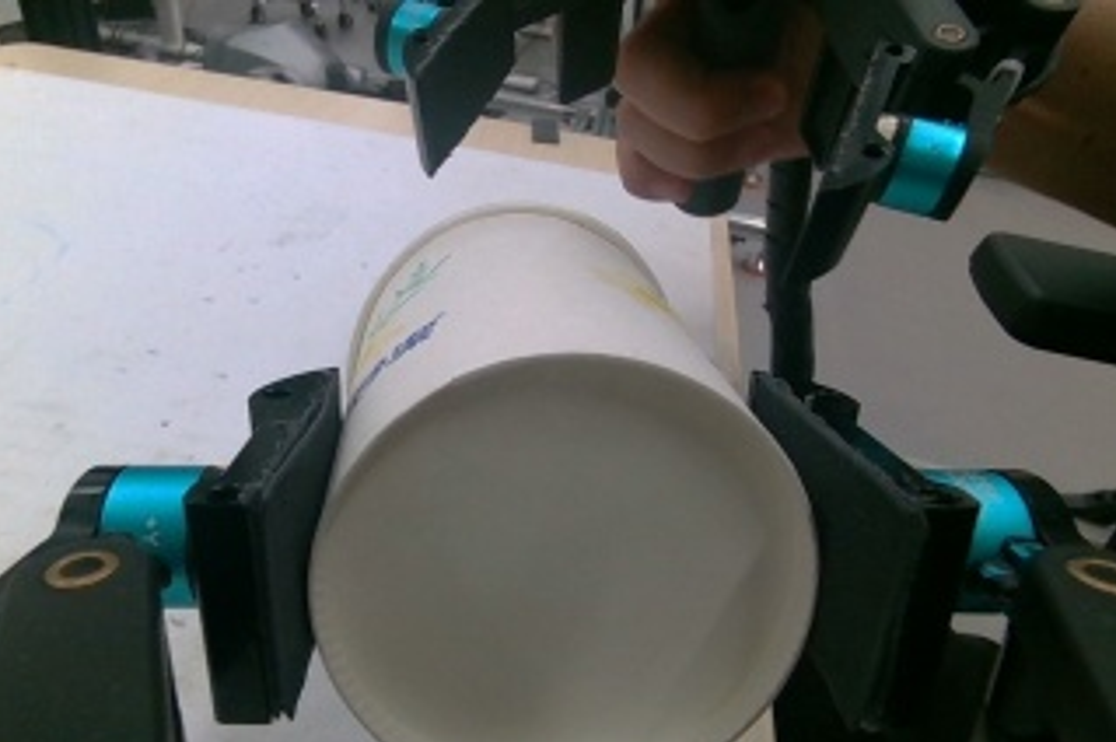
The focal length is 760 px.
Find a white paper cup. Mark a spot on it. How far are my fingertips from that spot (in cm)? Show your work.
Where the fingertips would meet: pixel (540, 469), depth ≈ 11.4 cm
White paper cup: pixel (564, 558), depth ≈ 7.7 cm
Forward = object depth − fingertip depth = 7.7 − 11.4 = -3.7 cm
Right of the fingertips ≈ -0.1 cm
Down from the fingertips ≈ 0.7 cm
Distance = √(forward² + right² + down²) = √((-3.7)² + (-0.1)² + 0.7²) = 3.8 cm
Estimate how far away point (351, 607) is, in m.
0.079
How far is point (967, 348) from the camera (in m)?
1.478
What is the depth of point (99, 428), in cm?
26.7
